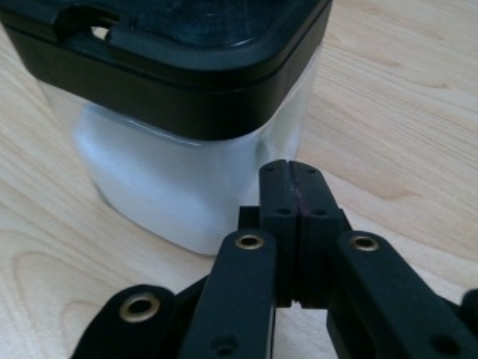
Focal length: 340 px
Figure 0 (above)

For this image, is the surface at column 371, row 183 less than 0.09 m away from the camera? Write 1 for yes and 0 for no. 0
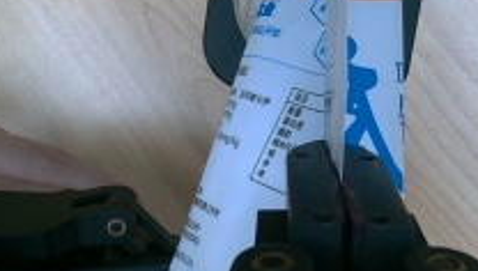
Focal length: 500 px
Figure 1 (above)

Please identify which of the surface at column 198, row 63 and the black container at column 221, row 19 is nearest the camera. the black container at column 221, row 19
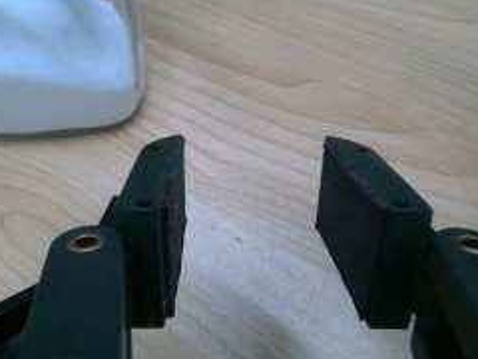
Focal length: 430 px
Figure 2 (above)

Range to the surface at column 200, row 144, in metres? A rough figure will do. around 0.17 m
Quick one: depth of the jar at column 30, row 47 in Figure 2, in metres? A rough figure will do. around 0.14 m
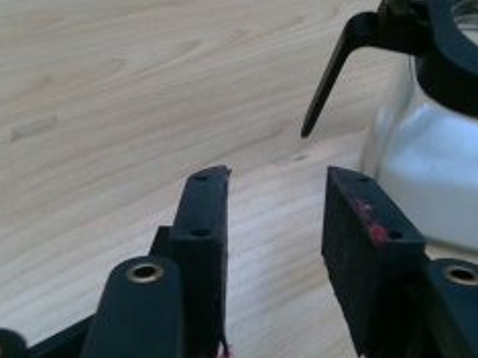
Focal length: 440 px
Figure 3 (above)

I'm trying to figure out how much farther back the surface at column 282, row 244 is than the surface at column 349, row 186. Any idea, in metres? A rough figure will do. around 0.08 m
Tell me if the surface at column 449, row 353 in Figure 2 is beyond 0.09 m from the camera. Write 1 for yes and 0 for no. 0
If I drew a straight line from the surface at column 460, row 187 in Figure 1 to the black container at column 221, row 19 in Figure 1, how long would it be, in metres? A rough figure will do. around 0.15 m
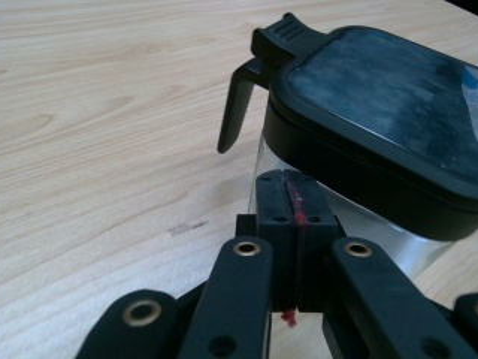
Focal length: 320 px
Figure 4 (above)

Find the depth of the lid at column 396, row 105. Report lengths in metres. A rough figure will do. around 0.10 m
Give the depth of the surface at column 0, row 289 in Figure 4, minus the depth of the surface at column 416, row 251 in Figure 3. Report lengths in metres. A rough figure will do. 0.06 m
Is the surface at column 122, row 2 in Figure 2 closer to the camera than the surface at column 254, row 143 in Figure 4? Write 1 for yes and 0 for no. 1
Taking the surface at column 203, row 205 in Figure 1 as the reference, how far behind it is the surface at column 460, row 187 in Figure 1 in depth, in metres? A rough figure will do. around 0.11 m
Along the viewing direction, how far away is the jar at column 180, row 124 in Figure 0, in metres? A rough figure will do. around 0.08 m
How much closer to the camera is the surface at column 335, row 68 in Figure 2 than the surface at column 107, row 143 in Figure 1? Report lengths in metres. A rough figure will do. 0.07 m
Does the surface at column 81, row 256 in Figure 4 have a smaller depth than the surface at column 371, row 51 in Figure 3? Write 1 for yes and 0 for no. 1
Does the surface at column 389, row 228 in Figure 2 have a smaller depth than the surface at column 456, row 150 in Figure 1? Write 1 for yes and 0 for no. 1
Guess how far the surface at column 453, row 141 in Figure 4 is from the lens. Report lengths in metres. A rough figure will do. around 0.09 m
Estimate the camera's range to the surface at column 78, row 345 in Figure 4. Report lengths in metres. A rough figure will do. around 0.12 m
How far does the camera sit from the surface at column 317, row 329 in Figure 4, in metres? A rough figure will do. around 0.13 m
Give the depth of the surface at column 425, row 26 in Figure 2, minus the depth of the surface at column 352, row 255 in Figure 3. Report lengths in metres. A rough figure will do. 0.14 m
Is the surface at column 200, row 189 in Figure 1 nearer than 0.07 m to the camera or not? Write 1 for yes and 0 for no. 0
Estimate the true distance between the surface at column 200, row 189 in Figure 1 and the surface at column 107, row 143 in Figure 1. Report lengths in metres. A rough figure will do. around 0.14 m
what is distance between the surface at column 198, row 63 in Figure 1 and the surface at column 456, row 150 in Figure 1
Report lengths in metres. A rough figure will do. around 0.14 m
